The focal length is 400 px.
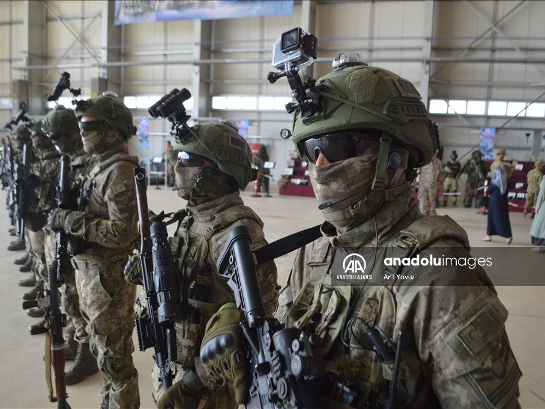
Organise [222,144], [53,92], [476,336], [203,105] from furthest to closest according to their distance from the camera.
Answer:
[203,105] → [53,92] → [222,144] → [476,336]

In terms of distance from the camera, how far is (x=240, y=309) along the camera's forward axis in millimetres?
1381

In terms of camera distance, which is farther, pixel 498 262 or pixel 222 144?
pixel 498 262

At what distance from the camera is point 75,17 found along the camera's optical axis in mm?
20837

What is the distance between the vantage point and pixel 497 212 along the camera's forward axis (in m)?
7.98

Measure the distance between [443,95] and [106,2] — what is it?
628 inches

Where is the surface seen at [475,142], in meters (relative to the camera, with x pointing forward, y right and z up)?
(15.66, 8.13, 2.48)

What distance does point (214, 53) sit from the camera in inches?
741

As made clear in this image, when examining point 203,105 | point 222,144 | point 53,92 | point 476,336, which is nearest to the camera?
point 476,336

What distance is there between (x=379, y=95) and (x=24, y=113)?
5.90 m

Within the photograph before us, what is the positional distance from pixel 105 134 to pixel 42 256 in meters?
2.35

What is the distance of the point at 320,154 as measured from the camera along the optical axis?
1400mm

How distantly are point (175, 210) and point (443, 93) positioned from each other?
11774 mm

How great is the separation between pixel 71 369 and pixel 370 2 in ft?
56.2

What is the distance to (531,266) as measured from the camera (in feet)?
21.7

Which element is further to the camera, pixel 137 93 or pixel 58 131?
pixel 137 93

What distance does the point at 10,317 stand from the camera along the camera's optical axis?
468 centimetres

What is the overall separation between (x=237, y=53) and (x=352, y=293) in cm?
1858

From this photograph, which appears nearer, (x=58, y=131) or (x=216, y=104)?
(x=58, y=131)

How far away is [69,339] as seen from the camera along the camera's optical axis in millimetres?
3936

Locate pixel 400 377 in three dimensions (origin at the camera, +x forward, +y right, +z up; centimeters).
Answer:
(110, 36, -48)

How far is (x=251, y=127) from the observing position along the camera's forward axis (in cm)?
1857

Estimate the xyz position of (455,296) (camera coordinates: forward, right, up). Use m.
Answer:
(1.06, 0.50, -0.25)
